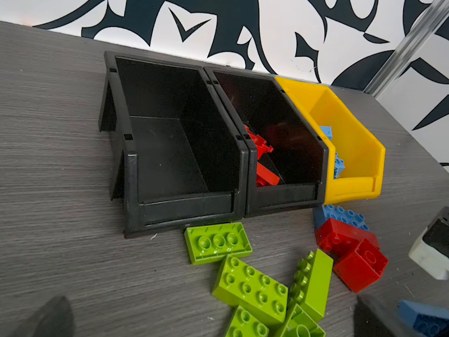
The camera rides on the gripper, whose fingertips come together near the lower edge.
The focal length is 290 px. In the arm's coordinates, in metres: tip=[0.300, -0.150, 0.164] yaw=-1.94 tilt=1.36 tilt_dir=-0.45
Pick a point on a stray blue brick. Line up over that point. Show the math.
Stray blue brick: pixel (341, 213)
Spot straight below the gripper: below the picture
Gap right in the picture ≈ 0.226 m
Gap up in the picture ≈ 0.189 m
Picture right, in the arm's axes = (cos(yaw), sin(yaw)) = (cos(-1.94), sin(-1.94)) = (-0.361, -0.933)
Picture up, in the arm's axes = (-sin(yaw), cos(yaw)) = (0.933, -0.361)
Move = gap right × picture right + gap up × picture up = 0.226 × (-0.361, -0.933) + 0.189 × (0.933, -0.361) = (0.095, -0.279) m
Target = tip + move = (0.300, -0.150) + (0.095, -0.279) = (0.395, -0.429) m
Length of the move = √(0.095² + (-0.279)²) = 0.295 m
Lined up to begin with (within 0.02 m)? 0.295 ≥ 0.02, so no
